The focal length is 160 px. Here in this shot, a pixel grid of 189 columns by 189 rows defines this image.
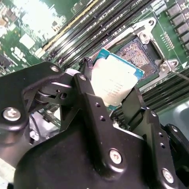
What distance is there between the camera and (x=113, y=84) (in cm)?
15.0

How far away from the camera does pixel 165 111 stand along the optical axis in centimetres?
21.9

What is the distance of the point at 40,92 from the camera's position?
104mm

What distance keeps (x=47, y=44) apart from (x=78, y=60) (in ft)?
0.124

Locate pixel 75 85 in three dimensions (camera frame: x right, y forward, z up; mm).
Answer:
(-13, 107, 6)

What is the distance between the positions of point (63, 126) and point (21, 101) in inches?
1.53

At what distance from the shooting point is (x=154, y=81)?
0.194 meters

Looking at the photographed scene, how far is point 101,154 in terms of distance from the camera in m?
0.062

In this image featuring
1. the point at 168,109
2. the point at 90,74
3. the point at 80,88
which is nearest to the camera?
the point at 80,88

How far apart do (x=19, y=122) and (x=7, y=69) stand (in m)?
0.160

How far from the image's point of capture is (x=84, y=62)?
14.6cm

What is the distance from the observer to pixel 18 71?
8.9 cm

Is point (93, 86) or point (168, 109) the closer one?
point (93, 86)

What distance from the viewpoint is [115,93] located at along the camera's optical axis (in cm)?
15.5

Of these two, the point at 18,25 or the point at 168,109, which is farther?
the point at 168,109

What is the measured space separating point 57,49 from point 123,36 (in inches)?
2.86

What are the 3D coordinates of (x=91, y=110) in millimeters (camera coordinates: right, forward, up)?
(-2, 82, -8)
